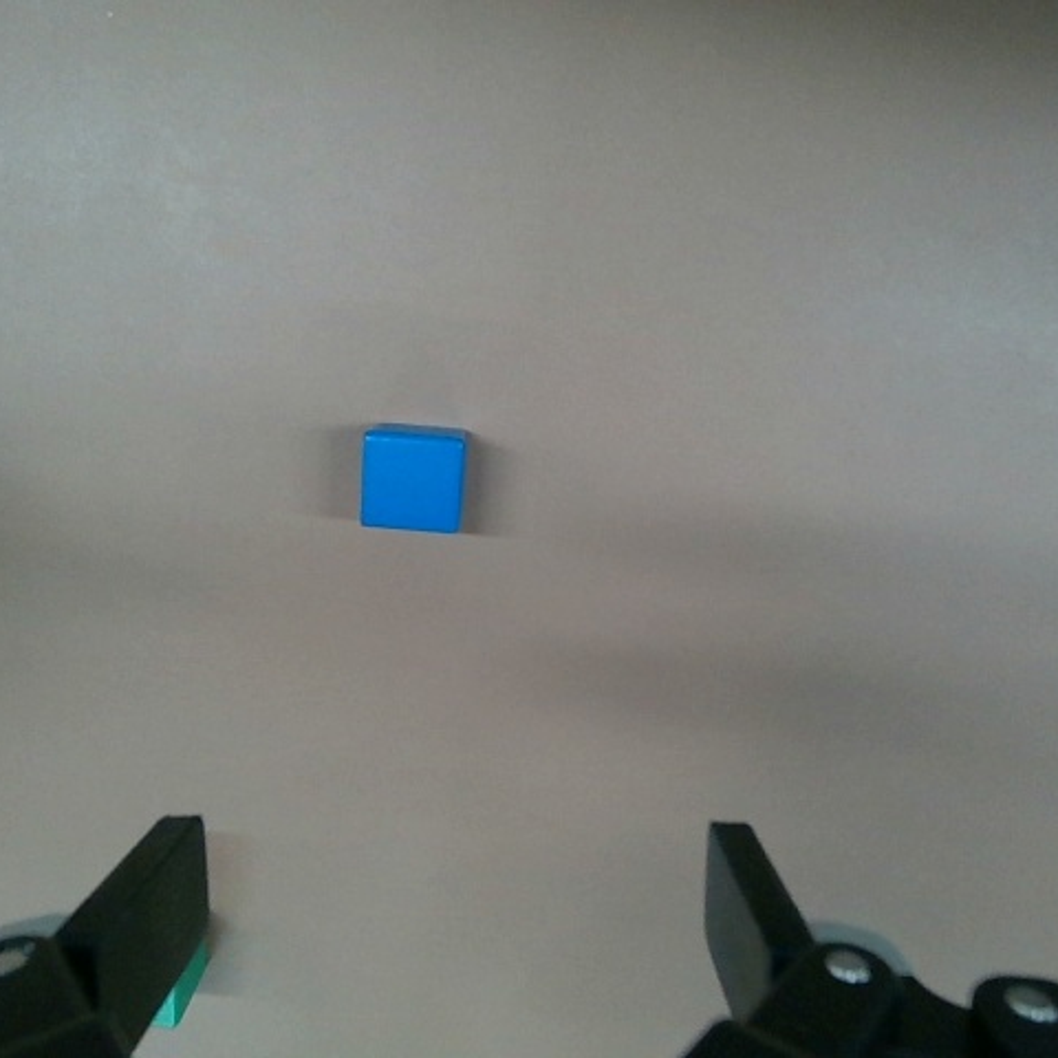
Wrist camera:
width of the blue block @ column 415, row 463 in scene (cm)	5
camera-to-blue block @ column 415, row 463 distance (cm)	43
